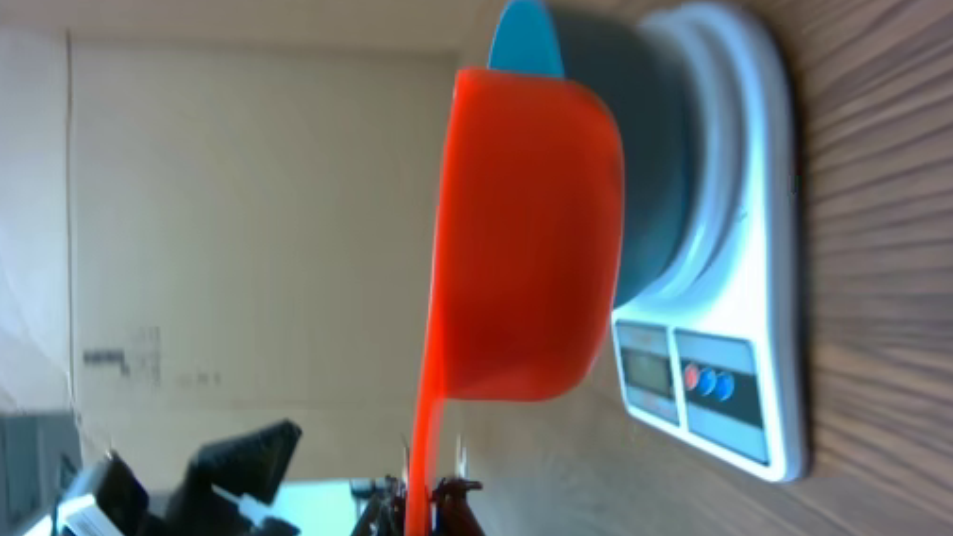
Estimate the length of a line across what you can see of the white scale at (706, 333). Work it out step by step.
Actual size ≈ 21.4 cm
Opposite edges: (694, 2), (711, 453)
Apparent size = √((711 - 694)² + (453 - 2)²) = 451 px
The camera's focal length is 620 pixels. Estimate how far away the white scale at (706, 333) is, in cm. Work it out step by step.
Depth = focal length × actual size / apparent size = 620 × 21.4 / 451 = 29.4 cm
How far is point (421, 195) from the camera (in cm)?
106.8
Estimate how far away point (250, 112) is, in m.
0.974
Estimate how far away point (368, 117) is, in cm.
101.4
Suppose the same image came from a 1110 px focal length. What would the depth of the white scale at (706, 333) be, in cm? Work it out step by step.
Depth = focal length × actual size / apparent size = 1110 × 21.4 / 451 = 52.7 cm
